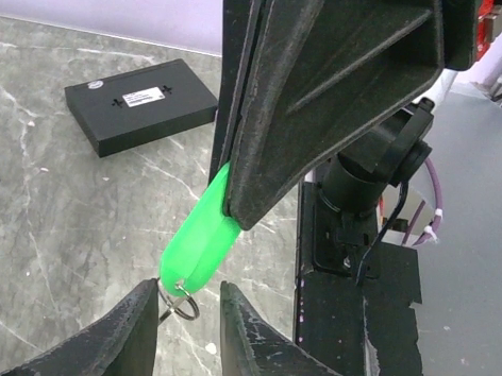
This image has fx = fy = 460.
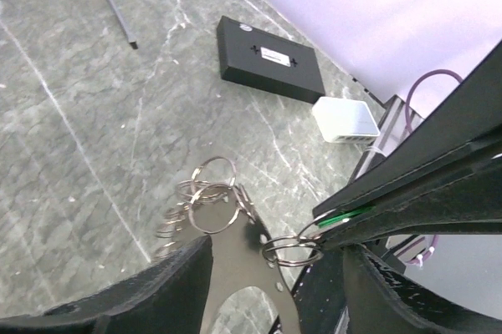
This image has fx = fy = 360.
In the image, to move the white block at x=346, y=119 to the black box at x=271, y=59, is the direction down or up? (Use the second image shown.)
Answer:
up
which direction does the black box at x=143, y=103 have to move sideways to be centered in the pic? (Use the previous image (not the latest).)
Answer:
right
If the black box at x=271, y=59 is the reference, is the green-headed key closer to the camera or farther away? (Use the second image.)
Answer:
closer
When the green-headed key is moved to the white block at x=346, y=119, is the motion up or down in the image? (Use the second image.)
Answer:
up
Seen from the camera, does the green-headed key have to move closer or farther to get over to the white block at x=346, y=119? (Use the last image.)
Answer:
farther
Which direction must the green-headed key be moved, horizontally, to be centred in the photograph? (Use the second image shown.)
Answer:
left
